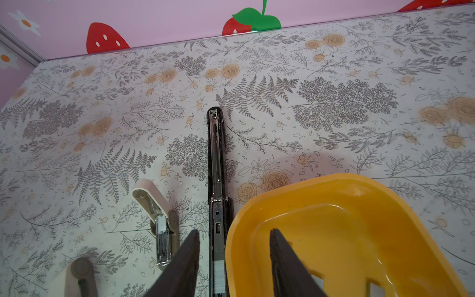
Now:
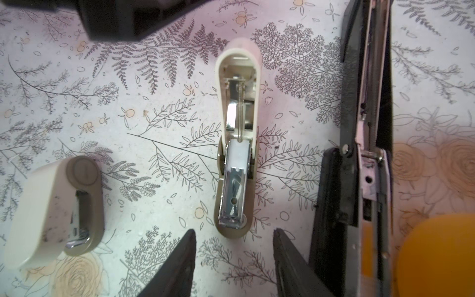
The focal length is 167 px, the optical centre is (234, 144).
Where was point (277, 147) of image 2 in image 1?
[187, 208]
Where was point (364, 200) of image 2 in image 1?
[216, 224]
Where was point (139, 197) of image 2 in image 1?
[116, 269]
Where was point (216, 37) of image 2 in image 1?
[148, 155]
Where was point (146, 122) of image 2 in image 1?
[115, 221]
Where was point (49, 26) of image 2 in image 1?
[46, 181]
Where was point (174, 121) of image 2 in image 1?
[131, 214]
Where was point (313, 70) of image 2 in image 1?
[200, 158]
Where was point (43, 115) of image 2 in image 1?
[50, 242]
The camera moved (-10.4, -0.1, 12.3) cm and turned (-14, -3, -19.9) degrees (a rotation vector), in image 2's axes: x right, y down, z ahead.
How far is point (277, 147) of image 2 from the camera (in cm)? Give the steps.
Same point in image 1: (187, 208)
Lens distortion: small
Corrected for the turn = (187, 208) rotated by (14, 3, 19.9) degrees = (187, 148)
Disparity in x = 187 - 277 = -90 px
Pixels from centre = 187 - 234 = -47 px
Depth = (focal length × move right - pixels from centre × move ahead) / disparity = (167 × (-10.4) - (-47) × 12.3) / (-90) = (-1736.8 - (-578.1)) / (-90) = -1158.7 / (-90) = 12.9 cm
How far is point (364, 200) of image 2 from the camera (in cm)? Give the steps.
Same point in image 1: (216, 224)
Lens distortion: small, but non-square pixels can throw off triangulation
Estimated depth ≈ 9.2 cm
